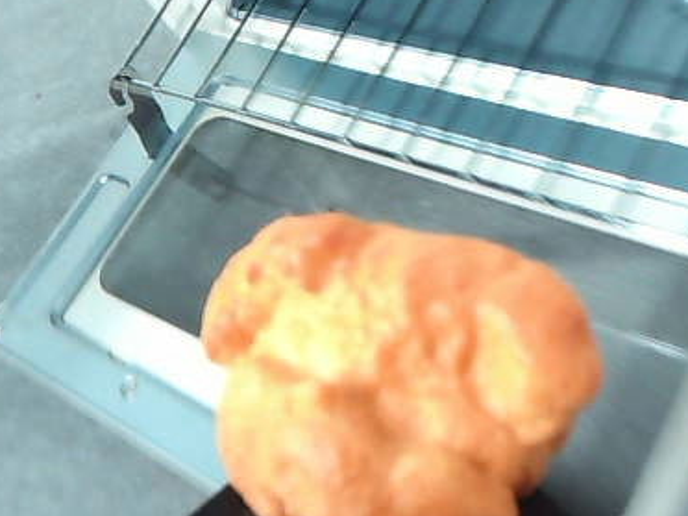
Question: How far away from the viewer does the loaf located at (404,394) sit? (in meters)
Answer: 0.094 meters

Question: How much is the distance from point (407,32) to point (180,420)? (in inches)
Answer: 7.2 inches

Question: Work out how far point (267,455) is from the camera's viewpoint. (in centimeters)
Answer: 9.4 centimeters

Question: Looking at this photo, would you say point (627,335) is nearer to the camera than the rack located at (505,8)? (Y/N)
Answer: Y

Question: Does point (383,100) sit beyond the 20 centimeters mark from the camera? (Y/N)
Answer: Y

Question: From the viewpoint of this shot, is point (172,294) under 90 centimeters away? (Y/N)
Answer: Y

